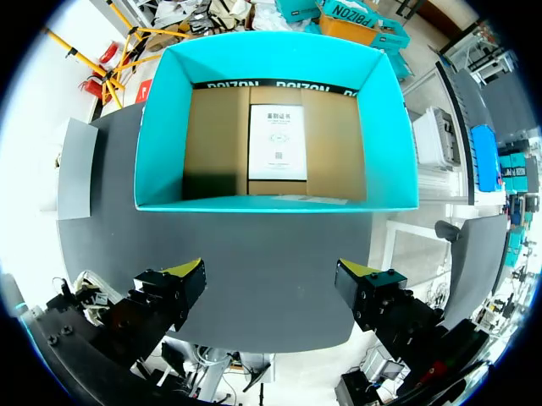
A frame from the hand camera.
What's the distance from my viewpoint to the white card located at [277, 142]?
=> Roughly 34.8cm.
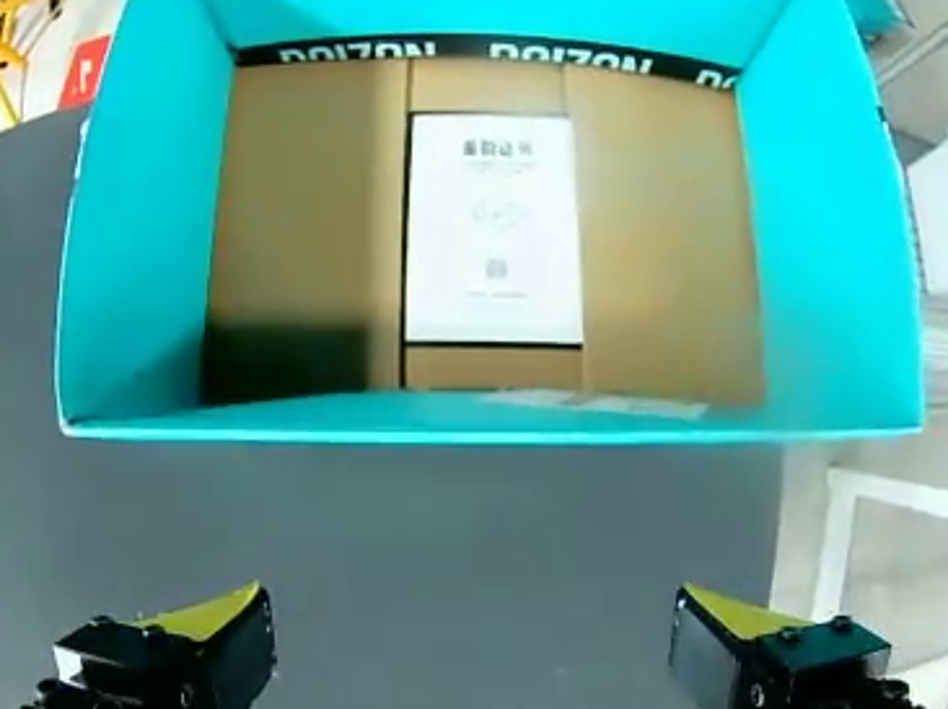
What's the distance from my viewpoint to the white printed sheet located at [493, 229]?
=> Roughly 34.8cm.
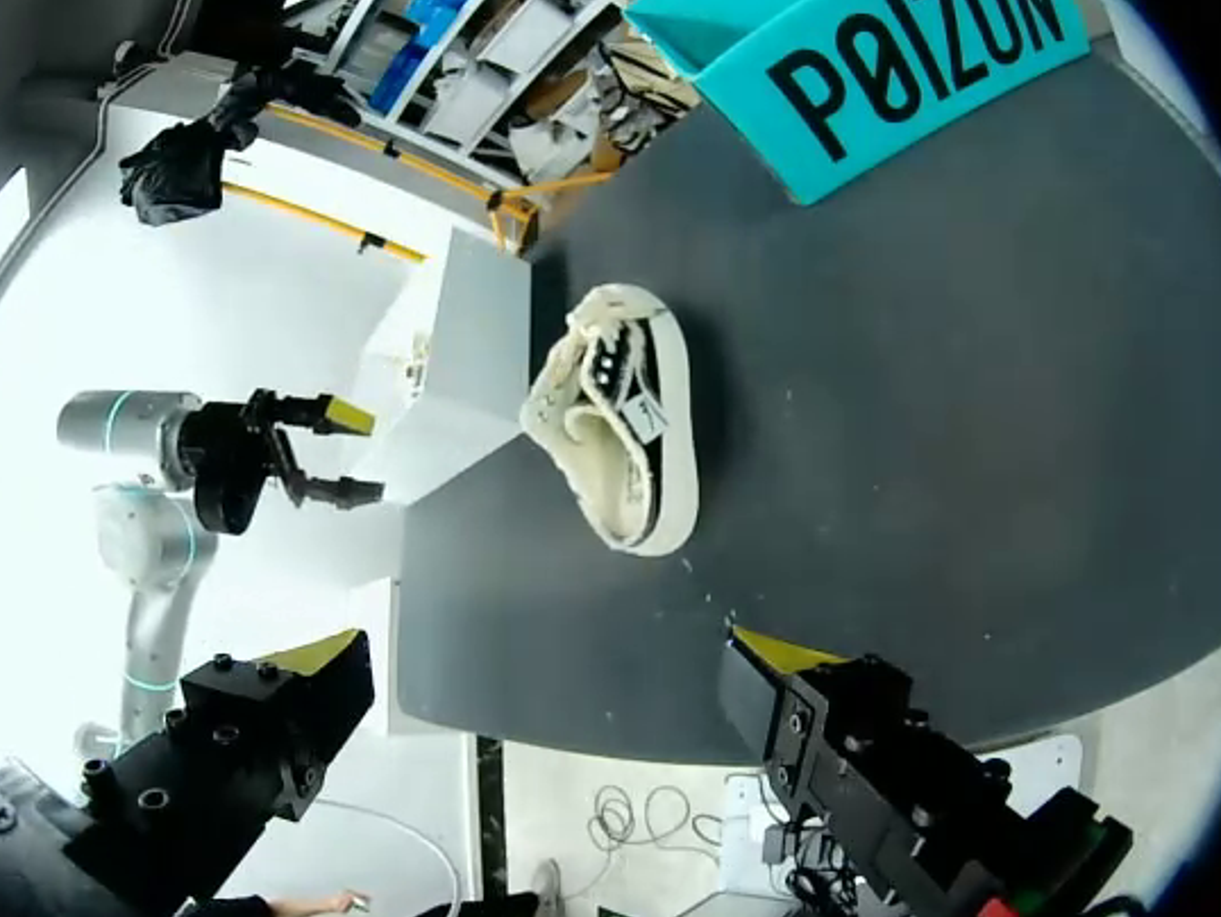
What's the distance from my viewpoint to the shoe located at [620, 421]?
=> Roughly 33.7cm.
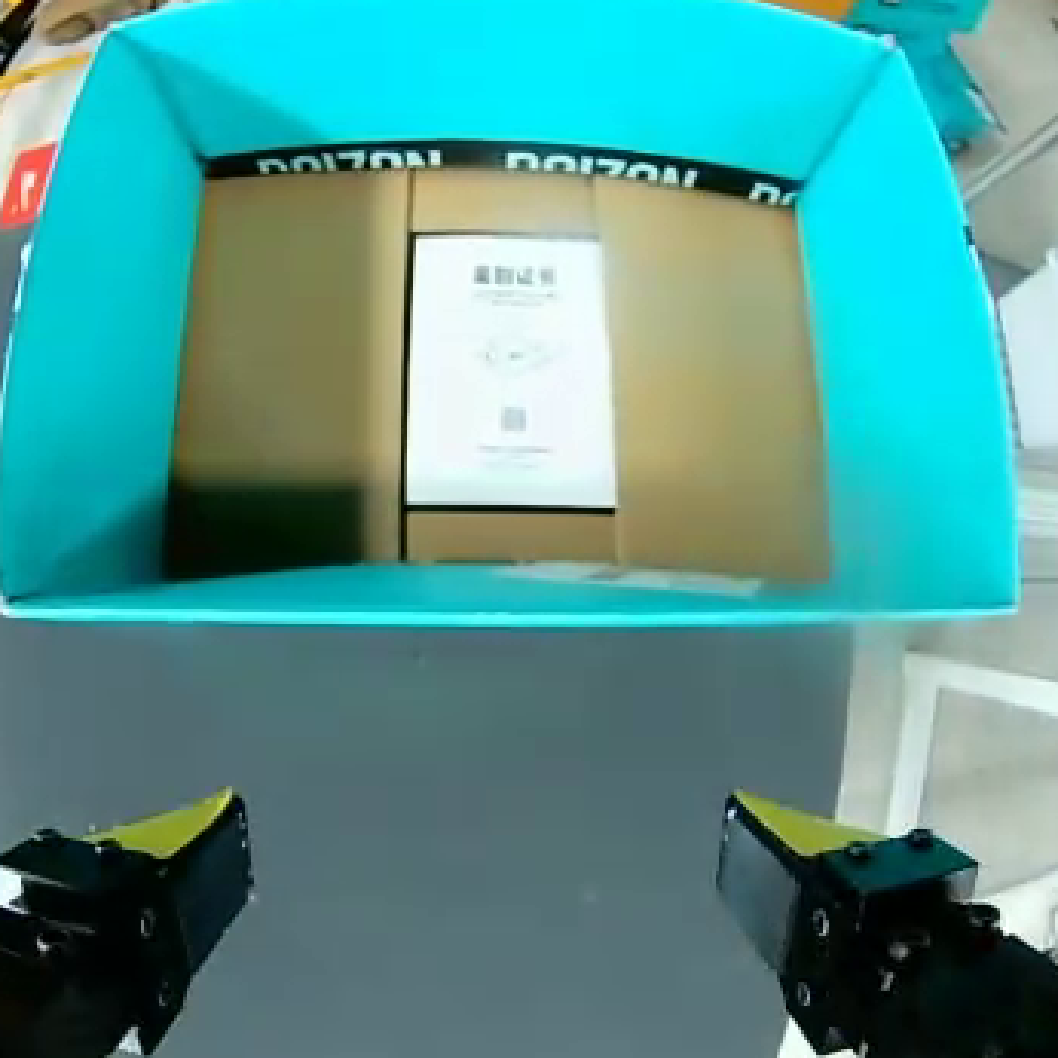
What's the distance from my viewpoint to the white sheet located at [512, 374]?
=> Roughly 34.8cm.
